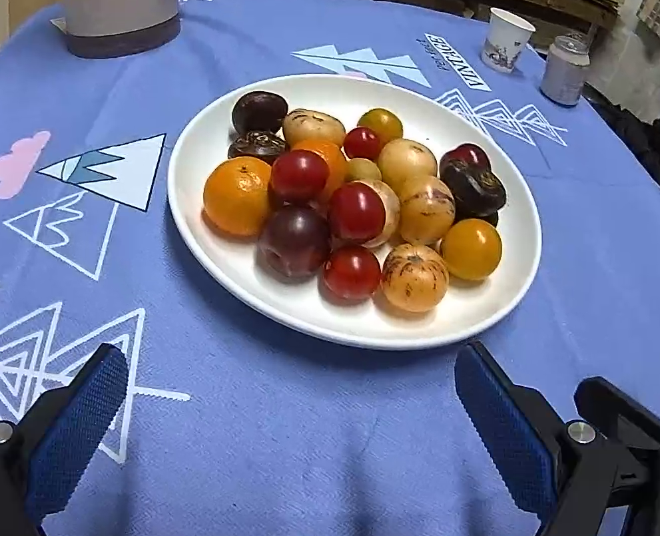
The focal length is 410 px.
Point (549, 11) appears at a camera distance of 1208 millimeters.
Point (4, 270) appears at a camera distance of 204 millimeters.
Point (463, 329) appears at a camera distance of 202 millimeters.
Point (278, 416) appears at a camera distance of 194 millimeters.
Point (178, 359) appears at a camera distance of 202 millimeters.
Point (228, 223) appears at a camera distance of 227 millimeters.
